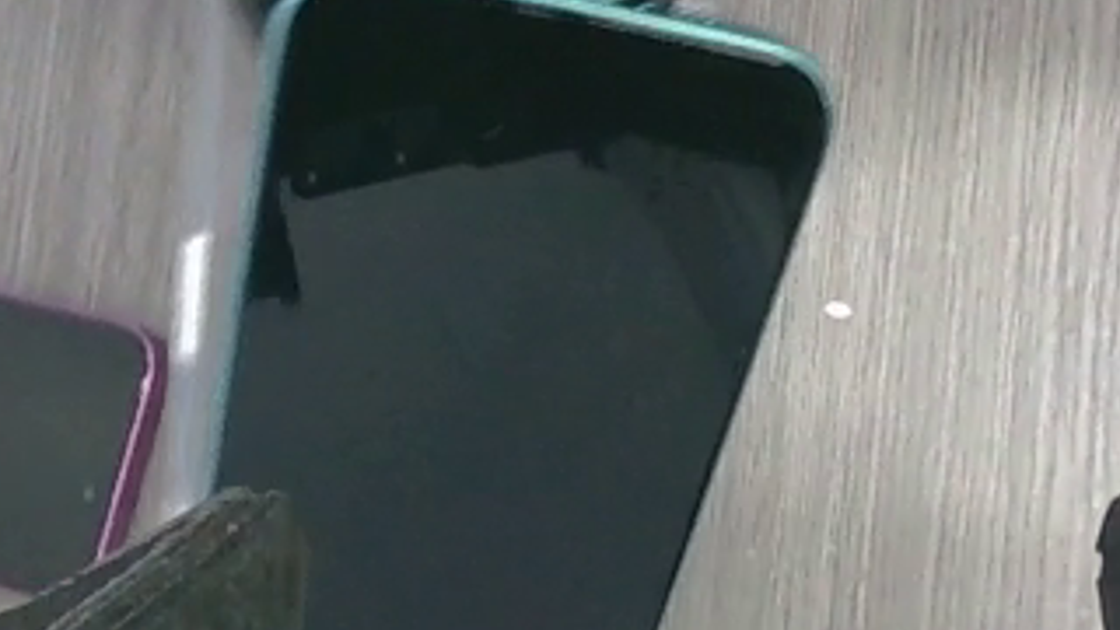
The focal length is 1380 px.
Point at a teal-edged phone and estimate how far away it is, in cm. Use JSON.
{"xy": [502, 439], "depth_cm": 18.9}
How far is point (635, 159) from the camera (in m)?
0.17
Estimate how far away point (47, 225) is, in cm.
34.9
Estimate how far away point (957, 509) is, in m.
0.32
